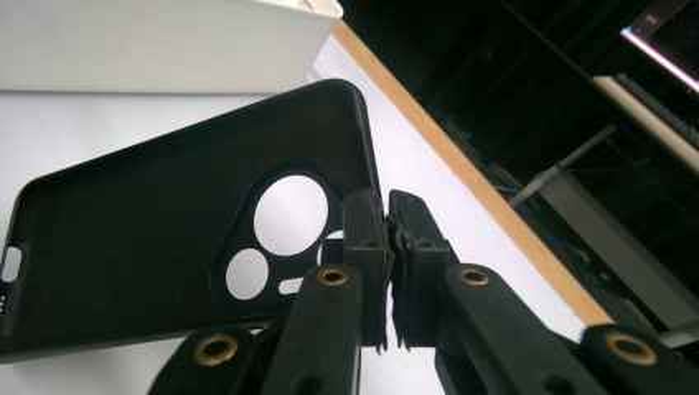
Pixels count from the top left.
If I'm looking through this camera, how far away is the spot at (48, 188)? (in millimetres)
approximately 156 millimetres
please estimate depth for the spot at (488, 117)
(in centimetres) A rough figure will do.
approximately 205 centimetres
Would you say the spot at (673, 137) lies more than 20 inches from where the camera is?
yes
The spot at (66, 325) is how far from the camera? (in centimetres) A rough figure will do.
approximately 12 centimetres
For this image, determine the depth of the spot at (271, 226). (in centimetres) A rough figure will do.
approximately 26 centimetres
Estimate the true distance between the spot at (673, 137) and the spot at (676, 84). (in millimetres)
approximately 353 millimetres
